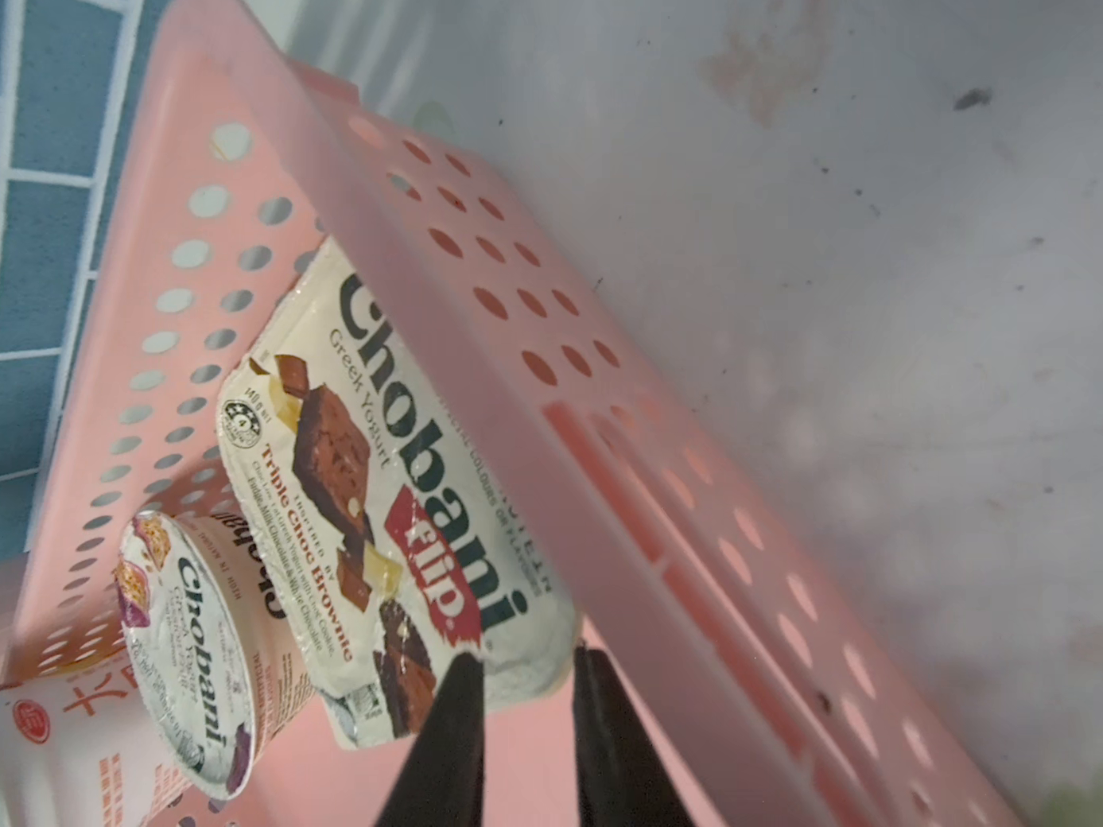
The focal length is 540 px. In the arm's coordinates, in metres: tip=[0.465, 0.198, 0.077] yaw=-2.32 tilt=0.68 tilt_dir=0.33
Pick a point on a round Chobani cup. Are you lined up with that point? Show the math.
Round Chobani cup: pixel (224, 685)
Going straight down, the gripper lands at: (551, 639)
Offset right in the image ≈ -0.106 m
Offset up in the image ≈ -0.049 m
Image right, in the arm's axes = (cos(yaw), sin(yaw)) = (cos(-2.32), sin(-2.32)) = (-0.681, -0.732)
Image up, in the arm's axes = (-sin(yaw), cos(yaw)) = (0.732, -0.681)
Move = offset right * image right + offset up * image up = -0.106 * (-0.681, -0.732) + (-0.049) * (0.732, -0.681) = (0.036, 0.111) m
Target = tip + move = (0.465, 0.198) + (0.036, 0.111) = (0.501, 0.309) m
Length of the move = sqrt(0.036^2 + 0.111^2) = 0.117 m
Lined up (within 0.02 m)? 0.117 >= 0.02, so no
